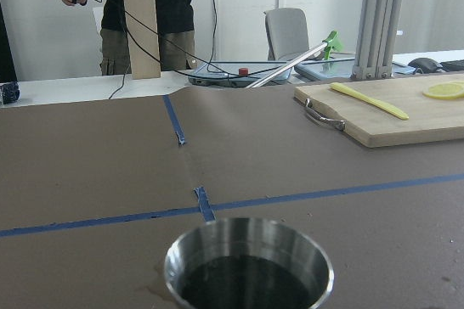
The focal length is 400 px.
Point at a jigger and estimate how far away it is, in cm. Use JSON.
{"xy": [246, 270], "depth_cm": 14.2}
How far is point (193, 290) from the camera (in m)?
0.138
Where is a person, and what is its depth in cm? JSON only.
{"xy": [174, 6], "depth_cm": 158.3}
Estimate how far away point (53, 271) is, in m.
0.294
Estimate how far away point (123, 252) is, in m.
0.310
